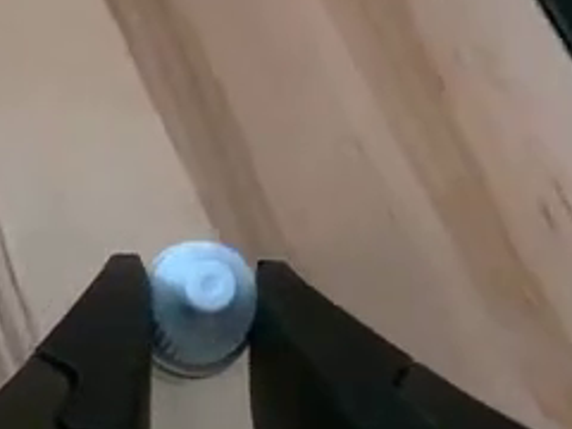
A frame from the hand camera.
Query: What's the z-distance of point (546, 287) from the camera?
Result: 6.5 inches
Query: What's the z-distance of point (210, 239) from the camera?
Result: 5.7 inches
Query: What's the z-distance of point (22, 420) from the camera?
Result: 2.4 inches
Query: What's the z-distance of point (227, 158) from the camera?
Result: 5.9 inches
